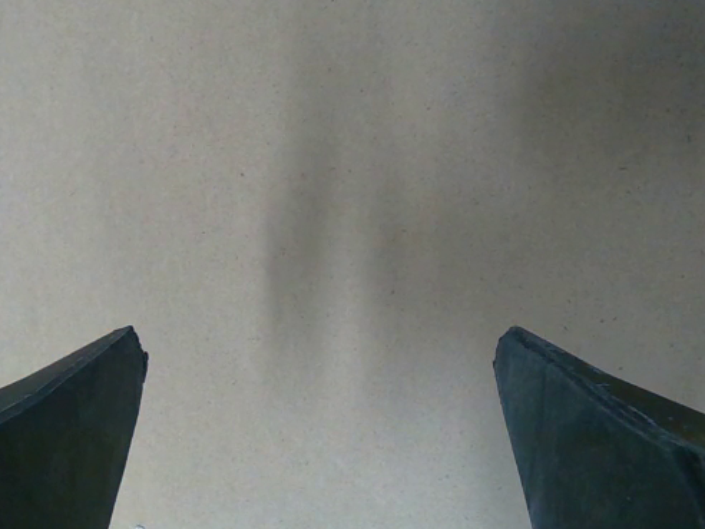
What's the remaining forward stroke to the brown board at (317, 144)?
9 cm from the fingertips.
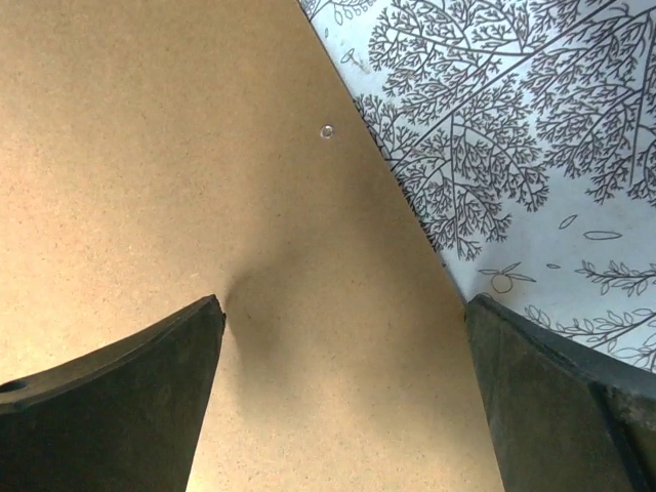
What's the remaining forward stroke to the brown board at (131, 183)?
5 cm from the fingertips.
